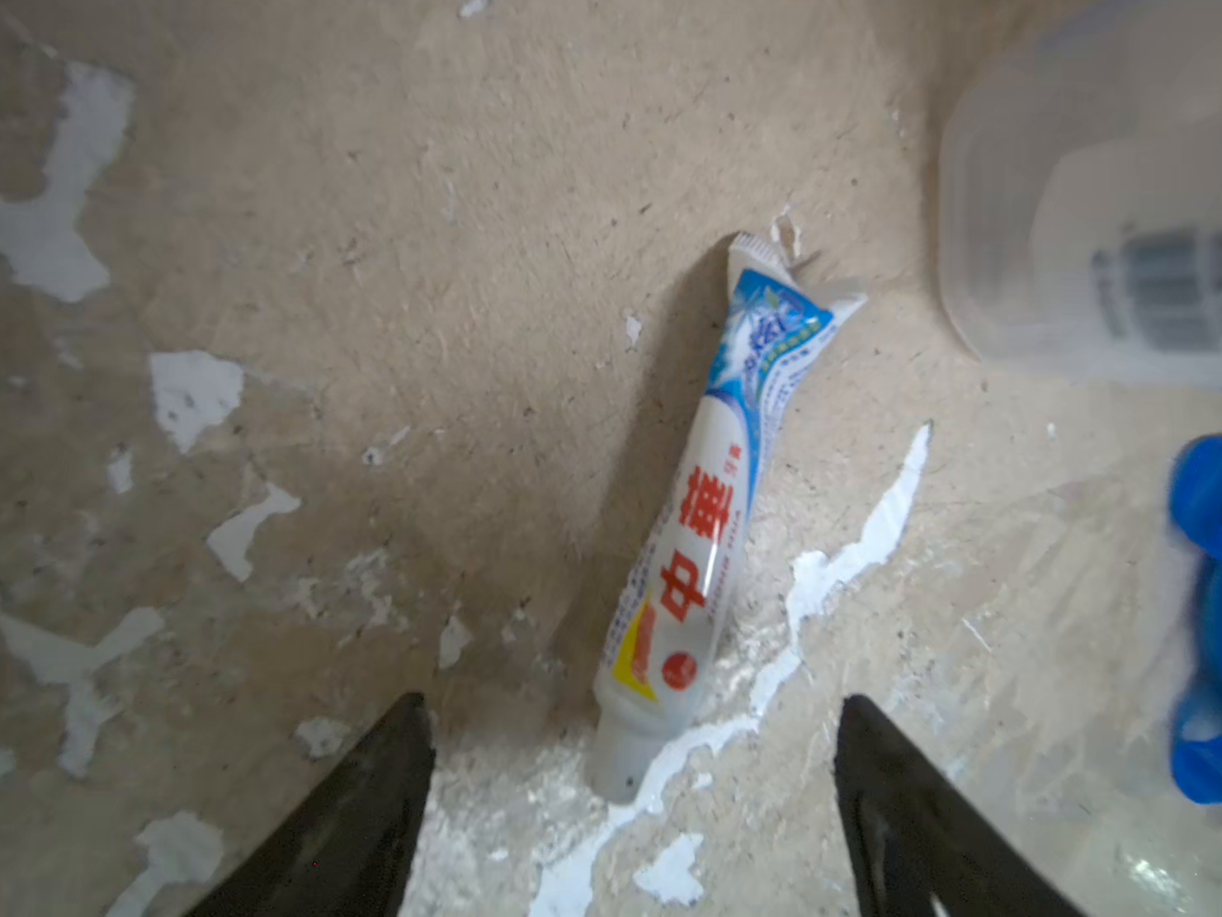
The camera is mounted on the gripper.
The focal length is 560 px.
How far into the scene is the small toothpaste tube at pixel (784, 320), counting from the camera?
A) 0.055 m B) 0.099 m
B)
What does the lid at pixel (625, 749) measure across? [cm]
1.1 cm
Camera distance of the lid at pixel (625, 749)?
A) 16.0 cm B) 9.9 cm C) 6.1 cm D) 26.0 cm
B)
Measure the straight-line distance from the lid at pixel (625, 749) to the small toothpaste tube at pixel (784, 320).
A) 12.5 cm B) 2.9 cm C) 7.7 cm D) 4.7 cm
C)
